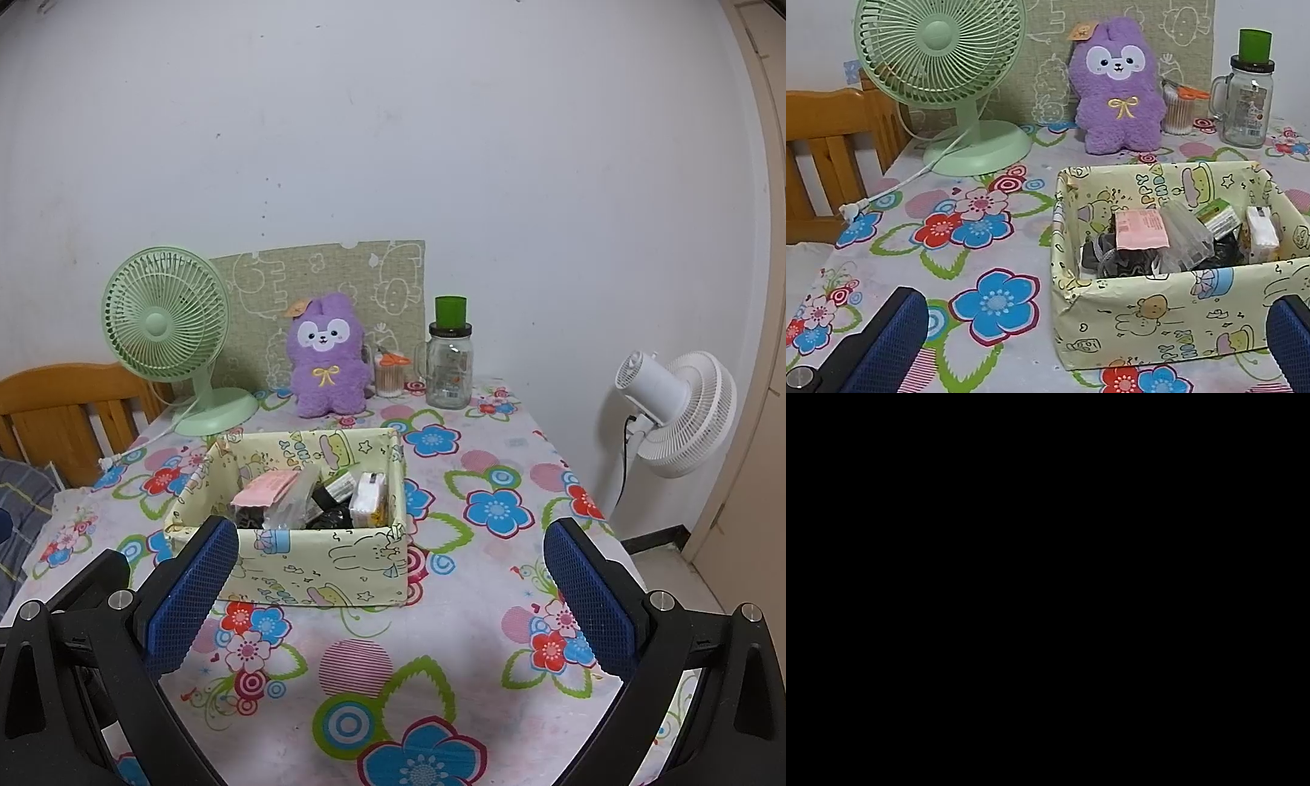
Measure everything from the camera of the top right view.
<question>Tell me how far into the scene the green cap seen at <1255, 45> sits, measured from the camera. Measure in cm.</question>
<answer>56.9</answer>
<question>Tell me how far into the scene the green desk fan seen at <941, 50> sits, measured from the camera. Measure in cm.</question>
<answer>44.2</answer>
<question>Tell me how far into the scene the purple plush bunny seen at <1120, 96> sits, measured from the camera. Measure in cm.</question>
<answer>59.9</answer>
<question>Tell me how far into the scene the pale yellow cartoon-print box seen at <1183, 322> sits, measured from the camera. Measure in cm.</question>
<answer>26.1</answer>
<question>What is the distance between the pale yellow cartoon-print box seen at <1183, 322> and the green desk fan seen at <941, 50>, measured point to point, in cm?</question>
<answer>39.0</answer>
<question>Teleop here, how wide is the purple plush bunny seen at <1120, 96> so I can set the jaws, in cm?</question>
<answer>12.5</answer>
